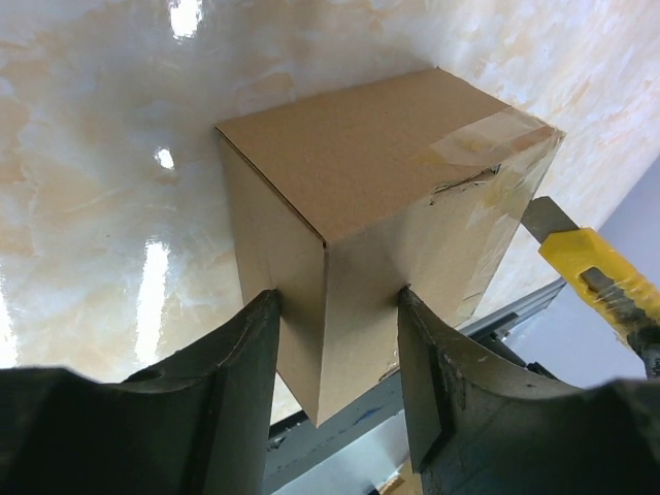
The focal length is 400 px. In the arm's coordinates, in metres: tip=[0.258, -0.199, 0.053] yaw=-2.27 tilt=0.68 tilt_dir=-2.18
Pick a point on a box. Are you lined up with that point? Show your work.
Box: pixel (369, 190)
Spot straight below the gripper: (337, 299)
Gap right in the image ~ 0.004 m
Gap up in the image ~ 0.054 m
Image right, in the arm's axes = (cos(yaw), sin(yaw)) = (cos(-2.27), sin(-2.27)) = (-0.644, -0.765)
Image up, in the arm's axes = (-sin(yaw), cos(yaw)) = (0.765, -0.644)
Move = gap right * image right + gap up * image up = 0.004 * (-0.644, -0.765) + 0.054 * (0.765, -0.644) = (0.039, -0.038) m
Goal = tip + move = (0.258, -0.199) + (0.039, -0.038) = (0.297, -0.237) m
Length of the move = sqrt(0.039**2 + (-0.038)**2) = 0.054 m
Lined up (within 0.02 m)? 0.054 >= 0.02, so no
